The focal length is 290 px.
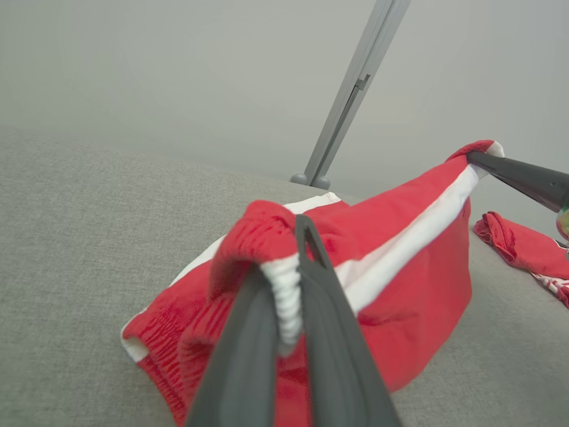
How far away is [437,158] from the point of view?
0.734m

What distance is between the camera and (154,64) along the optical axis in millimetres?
538

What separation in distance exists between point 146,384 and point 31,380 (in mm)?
53

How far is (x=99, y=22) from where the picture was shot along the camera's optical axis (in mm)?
492

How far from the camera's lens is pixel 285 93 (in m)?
0.592

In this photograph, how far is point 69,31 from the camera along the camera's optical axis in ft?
1.624

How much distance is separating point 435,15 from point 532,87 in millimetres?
330

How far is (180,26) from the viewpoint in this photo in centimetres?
50.7

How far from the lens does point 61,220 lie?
22.4 cm

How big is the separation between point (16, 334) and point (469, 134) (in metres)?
0.862

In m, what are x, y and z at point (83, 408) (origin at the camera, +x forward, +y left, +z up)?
(0.140, 0.096, -0.093)

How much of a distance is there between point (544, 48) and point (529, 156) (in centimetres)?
28.7

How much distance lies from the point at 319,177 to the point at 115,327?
0.605 meters

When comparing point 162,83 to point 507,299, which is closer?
point 507,299

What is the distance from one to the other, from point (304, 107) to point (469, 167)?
426 millimetres

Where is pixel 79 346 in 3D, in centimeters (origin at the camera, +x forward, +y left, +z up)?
(16.0, 11.1, -7.2)

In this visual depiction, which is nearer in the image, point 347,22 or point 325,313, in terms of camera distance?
point 325,313

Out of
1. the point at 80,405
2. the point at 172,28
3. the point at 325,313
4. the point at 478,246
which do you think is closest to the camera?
the point at 325,313

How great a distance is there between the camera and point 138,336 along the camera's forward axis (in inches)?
6.15

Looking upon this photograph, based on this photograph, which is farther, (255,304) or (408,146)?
(408,146)

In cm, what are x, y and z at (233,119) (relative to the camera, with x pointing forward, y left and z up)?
(61.3, 10.6, 19.9)

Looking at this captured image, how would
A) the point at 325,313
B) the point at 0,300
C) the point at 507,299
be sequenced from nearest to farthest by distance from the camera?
the point at 325,313 → the point at 0,300 → the point at 507,299

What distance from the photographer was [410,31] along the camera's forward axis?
1.806 feet
